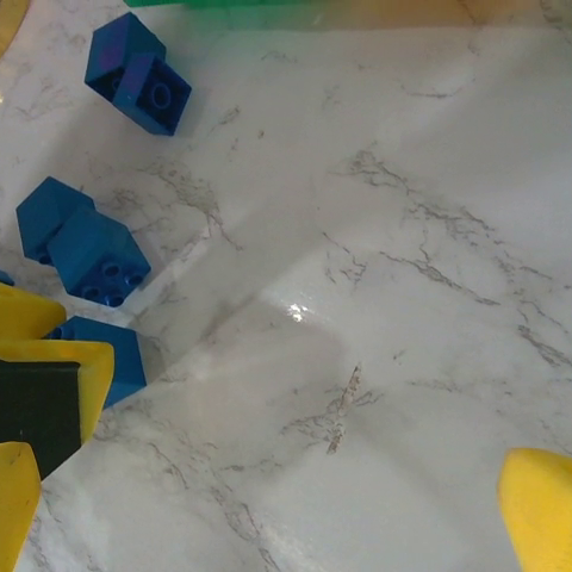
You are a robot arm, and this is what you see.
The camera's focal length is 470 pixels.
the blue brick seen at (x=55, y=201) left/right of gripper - Left.
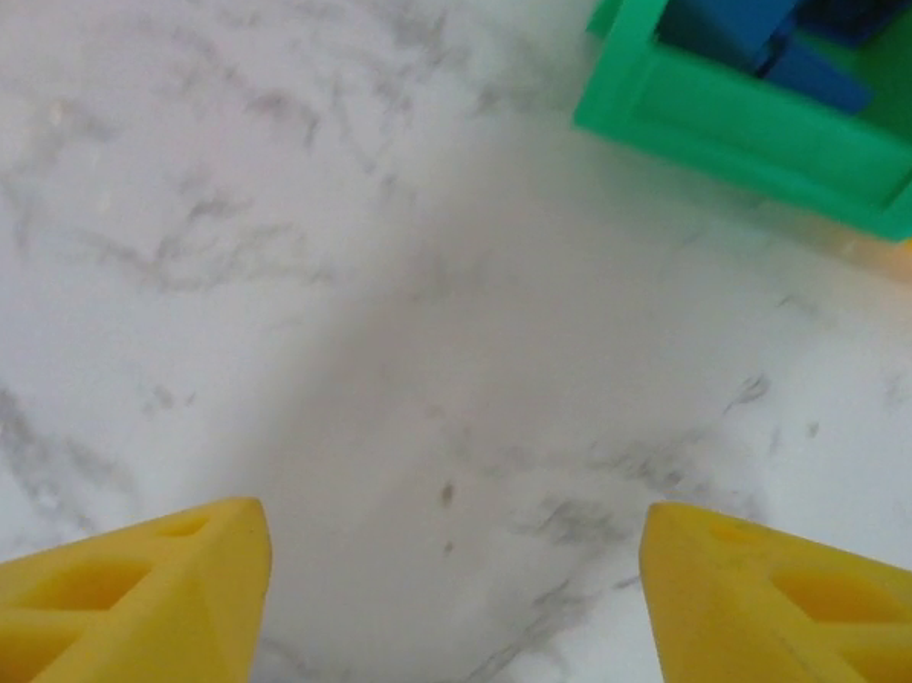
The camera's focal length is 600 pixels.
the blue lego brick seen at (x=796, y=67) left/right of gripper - Right.
